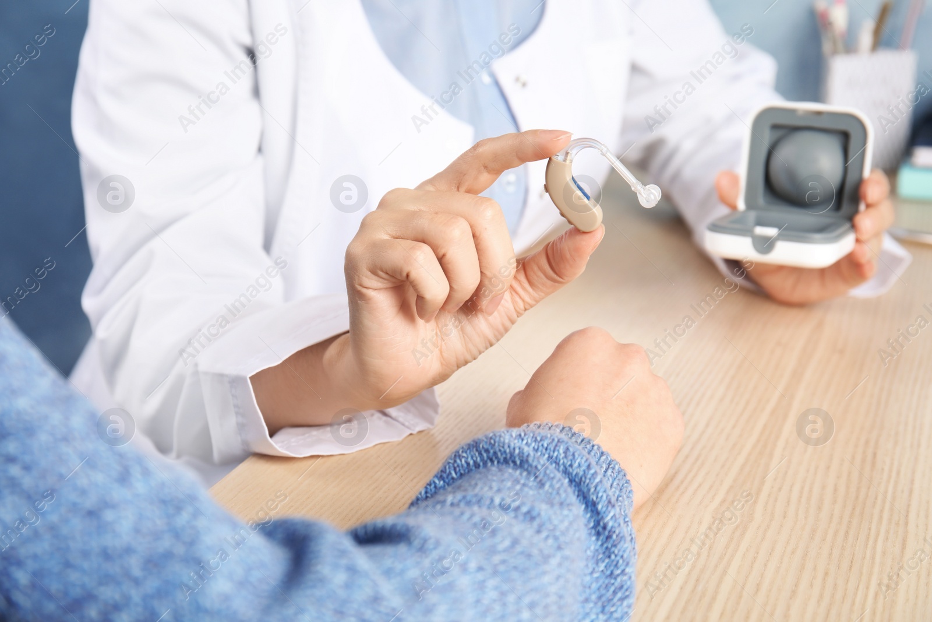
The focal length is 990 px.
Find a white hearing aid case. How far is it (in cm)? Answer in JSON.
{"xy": [798, 187], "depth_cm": 54.5}
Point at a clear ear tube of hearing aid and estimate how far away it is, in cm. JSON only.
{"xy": [636, 186], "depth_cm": 40.8}
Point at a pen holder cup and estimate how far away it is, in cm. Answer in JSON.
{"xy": [877, 96], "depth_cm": 83.7}
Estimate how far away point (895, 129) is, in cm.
83.5
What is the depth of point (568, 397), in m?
0.41
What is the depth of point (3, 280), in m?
0.76
